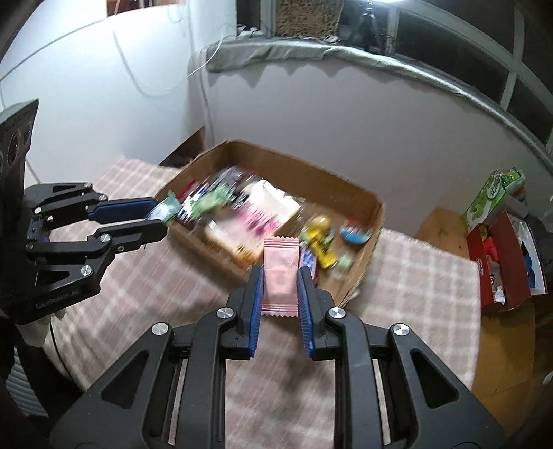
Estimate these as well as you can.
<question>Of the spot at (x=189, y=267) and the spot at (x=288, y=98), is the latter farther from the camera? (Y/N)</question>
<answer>Y.</answer>
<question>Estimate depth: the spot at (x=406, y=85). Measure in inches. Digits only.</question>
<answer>16.5</answer>
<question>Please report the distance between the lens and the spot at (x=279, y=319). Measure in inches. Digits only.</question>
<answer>8.5</answer>
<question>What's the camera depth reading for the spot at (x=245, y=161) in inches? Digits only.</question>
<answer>13.3</answer>
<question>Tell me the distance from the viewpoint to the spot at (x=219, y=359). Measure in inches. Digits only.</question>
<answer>2.3</answer>
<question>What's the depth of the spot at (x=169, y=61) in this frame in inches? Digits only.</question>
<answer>18.4</answer>
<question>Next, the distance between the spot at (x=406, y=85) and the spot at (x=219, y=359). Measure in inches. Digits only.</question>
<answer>26.1</answer>
